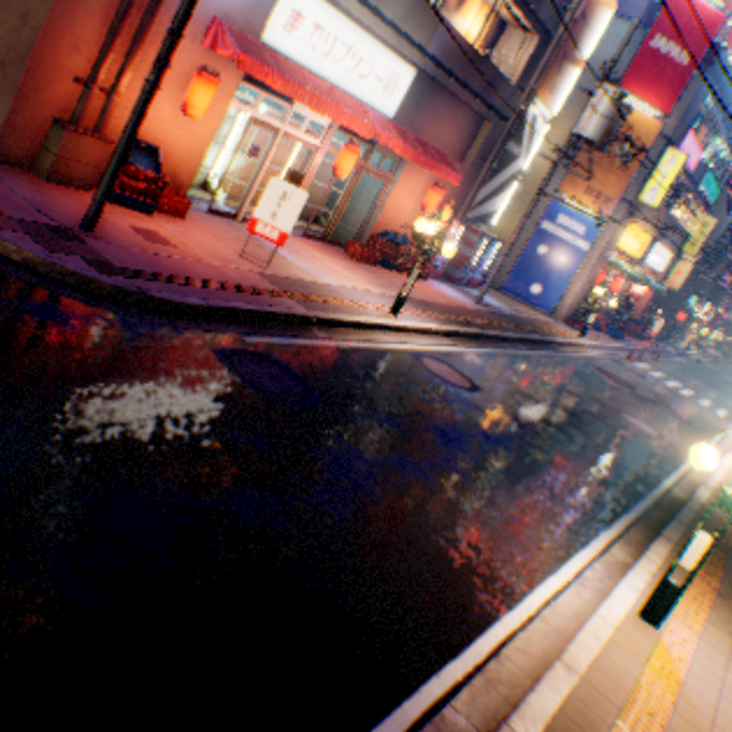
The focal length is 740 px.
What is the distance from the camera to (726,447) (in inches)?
955

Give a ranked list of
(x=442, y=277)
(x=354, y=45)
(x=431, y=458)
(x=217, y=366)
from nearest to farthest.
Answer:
1. (x=217, y=366)
2. (x=431, y=458)
3. (x=354, y=45)
4. (x=442, y=277)

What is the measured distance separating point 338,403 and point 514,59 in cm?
1745

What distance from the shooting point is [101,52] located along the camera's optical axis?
38.3 feet

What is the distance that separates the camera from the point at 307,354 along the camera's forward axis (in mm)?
11546

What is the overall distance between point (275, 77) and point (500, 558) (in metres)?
9.96

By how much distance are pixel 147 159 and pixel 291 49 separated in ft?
14.2

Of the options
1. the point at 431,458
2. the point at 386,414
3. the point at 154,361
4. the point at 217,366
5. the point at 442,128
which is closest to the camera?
the point at 154,361

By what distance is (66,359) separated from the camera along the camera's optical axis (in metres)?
7.49

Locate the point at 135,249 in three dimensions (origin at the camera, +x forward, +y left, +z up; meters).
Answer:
(11.20, 3.53, 1.82)

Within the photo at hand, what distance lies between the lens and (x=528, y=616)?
7640mm

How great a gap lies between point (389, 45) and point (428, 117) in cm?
363

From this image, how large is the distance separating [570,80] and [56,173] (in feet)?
65.2

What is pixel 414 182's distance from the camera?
867 inches

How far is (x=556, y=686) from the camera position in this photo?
6355 mm

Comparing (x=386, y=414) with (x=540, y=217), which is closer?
(x=386, y=414)

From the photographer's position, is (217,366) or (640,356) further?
(640,356)

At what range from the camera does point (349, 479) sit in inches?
328

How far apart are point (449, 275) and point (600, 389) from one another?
21.7ft

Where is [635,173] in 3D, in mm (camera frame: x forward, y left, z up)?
(30220, -11125, 8070)

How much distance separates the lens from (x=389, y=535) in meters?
7.66

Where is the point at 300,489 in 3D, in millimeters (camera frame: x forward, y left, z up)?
(7584, 652, -1181)

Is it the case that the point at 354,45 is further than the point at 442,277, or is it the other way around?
the point at 442,277
